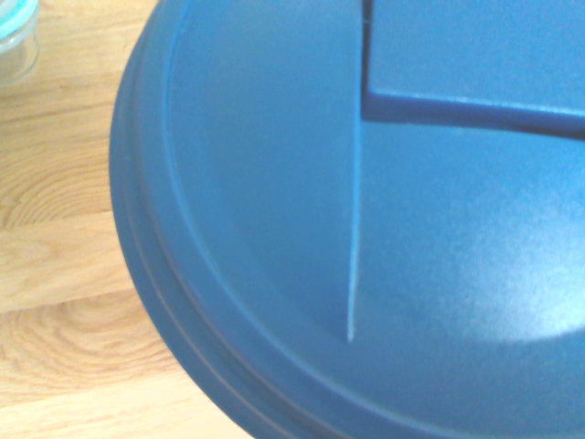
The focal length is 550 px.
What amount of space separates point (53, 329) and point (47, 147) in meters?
0.12

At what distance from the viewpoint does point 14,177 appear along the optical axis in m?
0.35

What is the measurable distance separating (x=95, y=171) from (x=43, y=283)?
0.252ft

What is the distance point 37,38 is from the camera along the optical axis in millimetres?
386

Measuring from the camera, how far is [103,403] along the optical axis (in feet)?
1.02

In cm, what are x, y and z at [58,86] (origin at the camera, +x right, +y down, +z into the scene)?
(-15.8, -8.6, 37.6)

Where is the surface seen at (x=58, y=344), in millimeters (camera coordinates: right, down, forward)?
(-134, 74, 320)

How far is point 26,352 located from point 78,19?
0.23m

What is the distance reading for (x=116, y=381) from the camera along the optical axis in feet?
1.04

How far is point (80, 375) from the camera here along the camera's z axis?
1.035 ft

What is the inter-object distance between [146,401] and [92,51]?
237mm

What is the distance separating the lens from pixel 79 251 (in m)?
0.34

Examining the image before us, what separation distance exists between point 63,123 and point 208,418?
0.687 ft

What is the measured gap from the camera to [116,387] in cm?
31.6

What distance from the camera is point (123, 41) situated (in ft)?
1.29

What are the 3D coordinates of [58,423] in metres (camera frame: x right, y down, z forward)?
(-0.128, 0.115, 0.306)

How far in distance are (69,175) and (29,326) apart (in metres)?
0.10

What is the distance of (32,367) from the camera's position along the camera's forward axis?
1.029 feet
